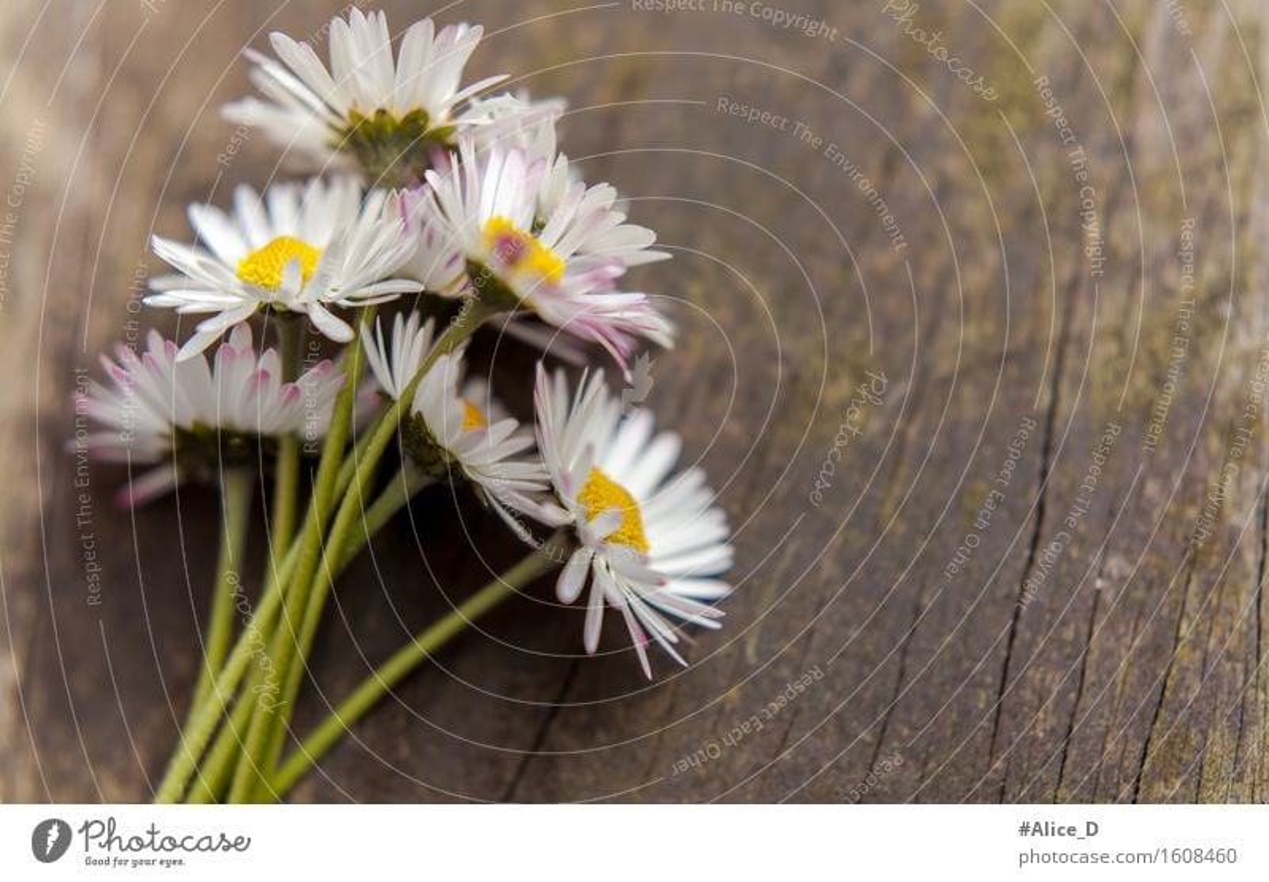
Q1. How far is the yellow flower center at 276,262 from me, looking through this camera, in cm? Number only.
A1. 13.2

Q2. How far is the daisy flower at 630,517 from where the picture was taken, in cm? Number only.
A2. 13.5

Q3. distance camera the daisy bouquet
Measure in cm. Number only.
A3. 12.7

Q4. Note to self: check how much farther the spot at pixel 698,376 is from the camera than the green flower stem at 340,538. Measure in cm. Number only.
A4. 2.1

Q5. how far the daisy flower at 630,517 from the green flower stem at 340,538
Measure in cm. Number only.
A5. 2.3

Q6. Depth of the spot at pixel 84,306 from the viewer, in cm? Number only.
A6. 14.8

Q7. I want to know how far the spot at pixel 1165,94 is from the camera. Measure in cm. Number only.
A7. 15.9

